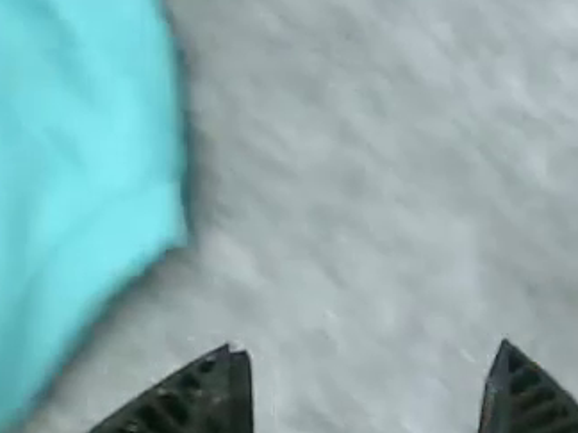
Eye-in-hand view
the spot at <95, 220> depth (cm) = 21.8
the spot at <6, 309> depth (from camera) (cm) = 22.2
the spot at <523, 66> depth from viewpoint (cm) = 21.1
